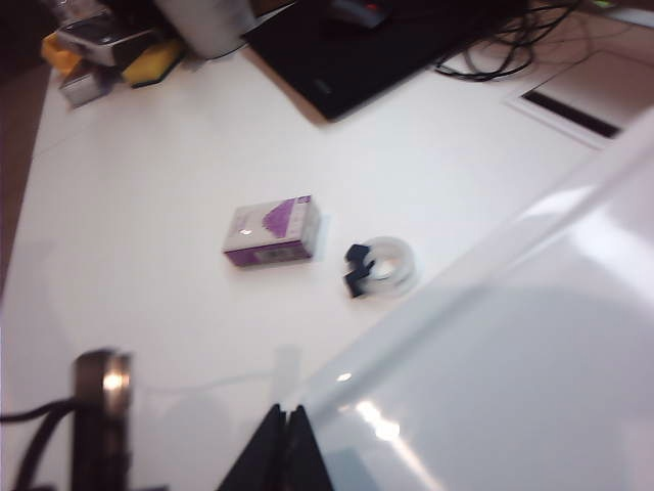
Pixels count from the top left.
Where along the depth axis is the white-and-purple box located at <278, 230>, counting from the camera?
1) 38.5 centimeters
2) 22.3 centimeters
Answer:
1)
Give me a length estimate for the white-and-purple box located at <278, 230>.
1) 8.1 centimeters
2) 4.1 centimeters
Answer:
1)
